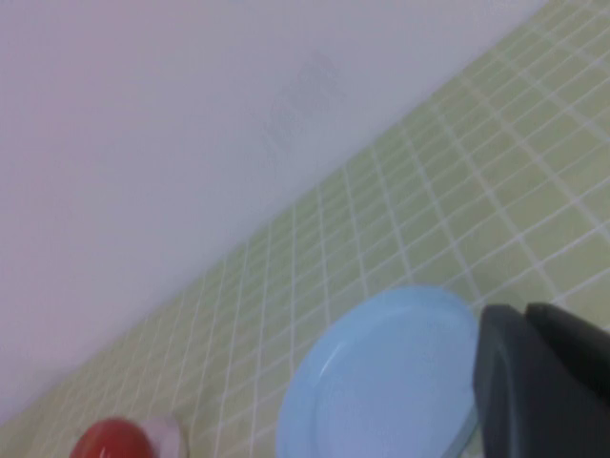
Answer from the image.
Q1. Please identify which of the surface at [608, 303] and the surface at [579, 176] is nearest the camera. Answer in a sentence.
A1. Measured from the camera, the closer of the surface at [608, 303] and the surface at [579, 176] is the surface at [608, 303].

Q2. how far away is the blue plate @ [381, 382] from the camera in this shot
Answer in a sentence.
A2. From the lens, the blue plate @ [381, 382] is about 0.462 m away.

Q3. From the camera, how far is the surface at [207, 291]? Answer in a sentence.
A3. From where the picture was taken, the surface at [207, 291] is about 0.836 m away.

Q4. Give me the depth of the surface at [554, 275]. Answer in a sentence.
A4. The surface at [554, 275] appears at a camera distance of 0.420 m.

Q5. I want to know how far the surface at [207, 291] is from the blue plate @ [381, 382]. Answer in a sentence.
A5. The straight-line distance between the surface at [207, 291] and the blue plate @ [381, 382] is 0.426 m.

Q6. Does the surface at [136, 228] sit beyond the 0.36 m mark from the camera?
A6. Yep.

